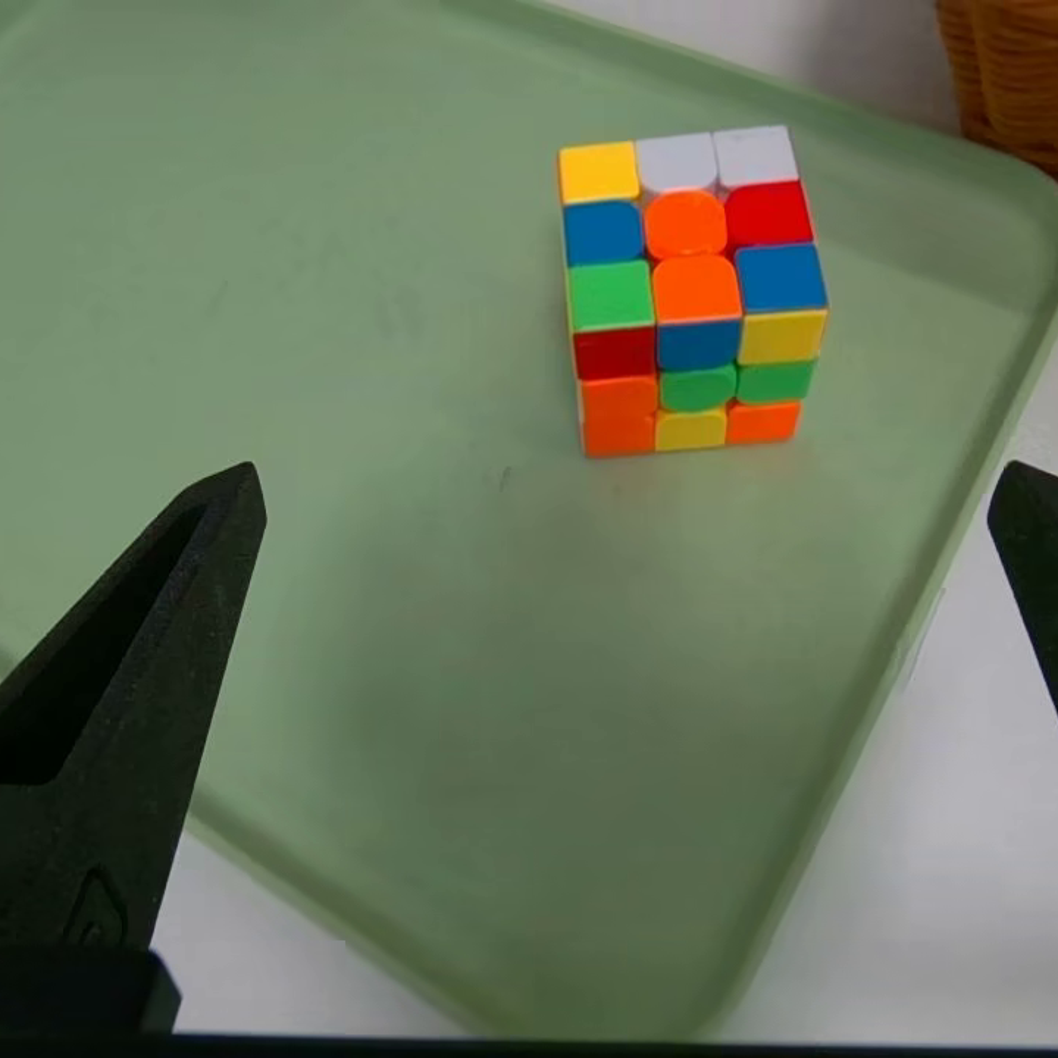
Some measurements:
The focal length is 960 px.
Operator: Is the multicoloured cube small enough across to fit a 3.2 in opening?
Robot: yep
Operator: What is the Euclidean distance between the tray near (157,252) and the multicoloured cube near (692,262) (inches)?
Robot: about 7.2 in
Operator: Between the tray and the multicoloured cube, what's closest to the camera?
Robot: the multicoloured cube
